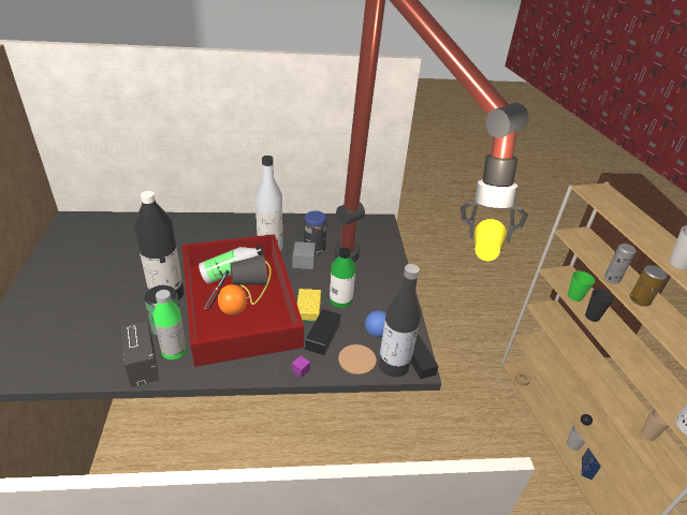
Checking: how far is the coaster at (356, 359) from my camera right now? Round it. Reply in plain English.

It's roughly 1.2 m from the lens.

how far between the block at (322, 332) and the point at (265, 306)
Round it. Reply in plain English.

Roughly 0.2 m.

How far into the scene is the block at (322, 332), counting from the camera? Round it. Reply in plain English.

About 1.3 m from the camera.

